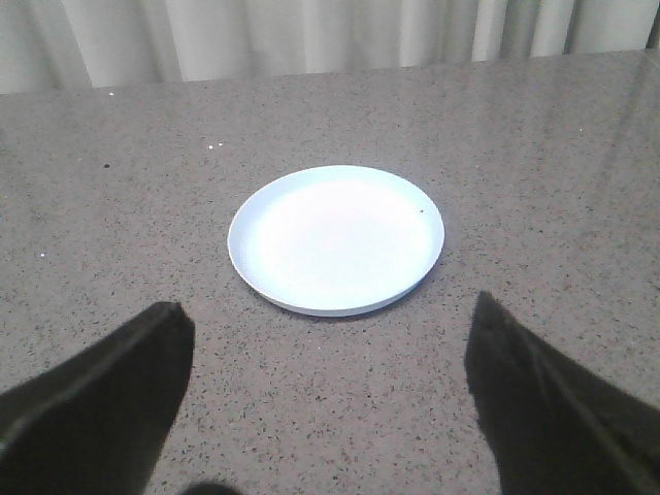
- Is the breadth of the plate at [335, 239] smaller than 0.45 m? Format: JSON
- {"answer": true}
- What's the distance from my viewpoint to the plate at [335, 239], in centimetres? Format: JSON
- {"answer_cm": 45.5}
